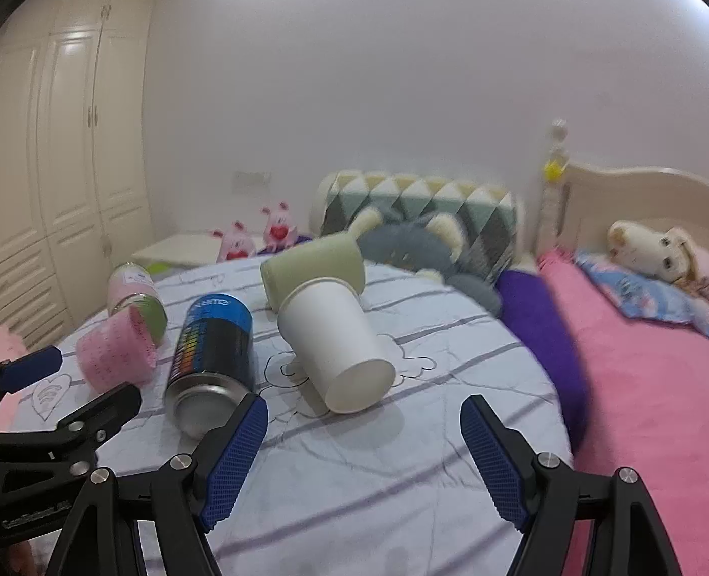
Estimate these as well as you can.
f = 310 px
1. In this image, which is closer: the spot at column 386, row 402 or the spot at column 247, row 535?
spot at column 247, row 535
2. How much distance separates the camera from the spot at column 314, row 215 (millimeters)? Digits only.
1131
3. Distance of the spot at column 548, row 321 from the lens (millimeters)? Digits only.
596
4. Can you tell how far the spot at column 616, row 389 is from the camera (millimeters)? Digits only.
391
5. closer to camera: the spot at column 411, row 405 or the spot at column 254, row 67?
spot at column 411, row 405
